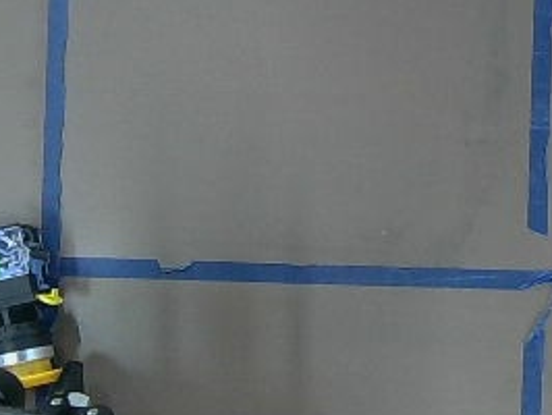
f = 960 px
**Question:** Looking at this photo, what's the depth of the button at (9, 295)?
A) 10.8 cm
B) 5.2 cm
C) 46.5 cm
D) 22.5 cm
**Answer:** C) 46.5 cm

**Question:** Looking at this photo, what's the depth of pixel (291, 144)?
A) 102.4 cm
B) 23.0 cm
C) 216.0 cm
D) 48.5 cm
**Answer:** D) 48.5 cm

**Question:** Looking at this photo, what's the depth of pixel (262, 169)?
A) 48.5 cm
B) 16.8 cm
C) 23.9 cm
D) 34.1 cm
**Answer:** A) 48.5 cm

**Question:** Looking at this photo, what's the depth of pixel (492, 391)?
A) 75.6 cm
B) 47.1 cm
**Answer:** B) 47.1 cm

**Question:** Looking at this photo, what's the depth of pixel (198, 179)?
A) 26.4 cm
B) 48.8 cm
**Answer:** B) 48.8 cm

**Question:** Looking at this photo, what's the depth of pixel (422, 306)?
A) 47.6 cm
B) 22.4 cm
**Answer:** A) 47.6 cm

